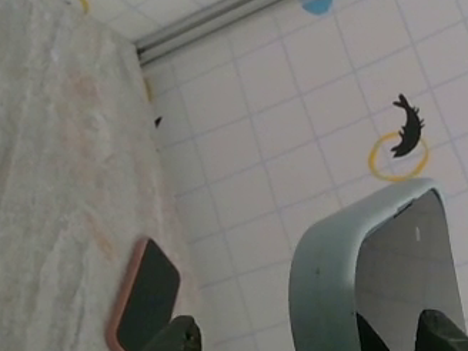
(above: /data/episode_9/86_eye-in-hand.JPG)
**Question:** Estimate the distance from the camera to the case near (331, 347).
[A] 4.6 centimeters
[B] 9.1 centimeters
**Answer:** B

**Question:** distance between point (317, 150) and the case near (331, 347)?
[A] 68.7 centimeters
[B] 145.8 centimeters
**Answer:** A

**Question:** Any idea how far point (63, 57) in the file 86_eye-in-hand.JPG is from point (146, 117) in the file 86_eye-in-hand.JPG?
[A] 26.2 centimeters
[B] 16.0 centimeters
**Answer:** B

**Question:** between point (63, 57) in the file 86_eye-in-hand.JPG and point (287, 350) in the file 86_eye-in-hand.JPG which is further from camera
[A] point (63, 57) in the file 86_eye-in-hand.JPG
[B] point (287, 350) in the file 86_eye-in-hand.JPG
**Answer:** B

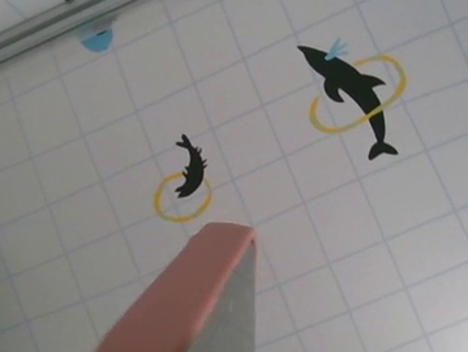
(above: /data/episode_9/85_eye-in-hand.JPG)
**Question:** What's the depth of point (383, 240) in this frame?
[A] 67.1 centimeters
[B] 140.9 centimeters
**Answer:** A

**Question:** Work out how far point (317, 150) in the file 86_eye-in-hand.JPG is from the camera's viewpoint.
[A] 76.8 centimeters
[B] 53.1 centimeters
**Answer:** A

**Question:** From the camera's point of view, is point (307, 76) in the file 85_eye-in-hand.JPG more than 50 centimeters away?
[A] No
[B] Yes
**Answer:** B

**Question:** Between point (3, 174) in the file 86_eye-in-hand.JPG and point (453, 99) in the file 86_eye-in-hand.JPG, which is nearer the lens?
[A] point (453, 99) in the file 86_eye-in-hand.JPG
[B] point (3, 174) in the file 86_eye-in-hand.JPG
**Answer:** B

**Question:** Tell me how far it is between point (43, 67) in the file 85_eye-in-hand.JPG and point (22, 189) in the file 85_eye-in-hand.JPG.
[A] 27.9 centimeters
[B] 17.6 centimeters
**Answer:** B

